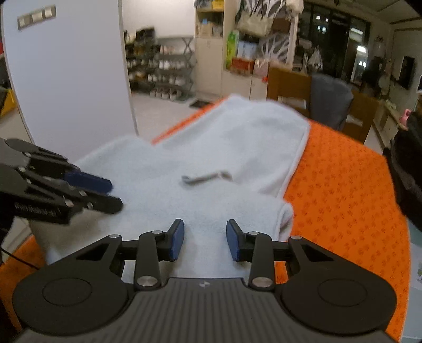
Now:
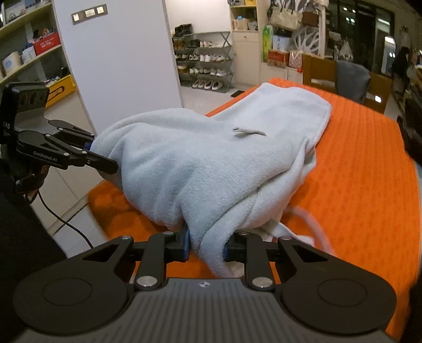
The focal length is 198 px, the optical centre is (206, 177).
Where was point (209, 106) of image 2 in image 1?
[165, 119]
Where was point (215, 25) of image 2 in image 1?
[179, 29]
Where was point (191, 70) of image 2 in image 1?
[150, 77]
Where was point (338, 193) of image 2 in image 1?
hidden
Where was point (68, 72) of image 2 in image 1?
[9, 87]
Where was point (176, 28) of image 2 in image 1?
[137, 32]
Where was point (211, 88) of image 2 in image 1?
[169, 97]
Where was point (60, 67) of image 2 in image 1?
[2, 80]
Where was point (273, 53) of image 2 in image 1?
[237, 61]
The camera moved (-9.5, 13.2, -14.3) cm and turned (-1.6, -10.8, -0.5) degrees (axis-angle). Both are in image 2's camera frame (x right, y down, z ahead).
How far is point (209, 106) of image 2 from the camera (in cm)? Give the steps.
Match in image 1: (165, 119)
Lens distortion: small
Corrected for the turn = (165, 119) rotated by (1.6, 10.8, 0.5) degrees = (203, 114)
Parallax in y = 114 - 106 = 8 px, too small to triangulate
Depth: about 230.4 cm
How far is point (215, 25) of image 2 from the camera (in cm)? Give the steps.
Match in image 1: (179, 29)
Lens distortion: too large to triangulate
Depth: about 218.0 cm
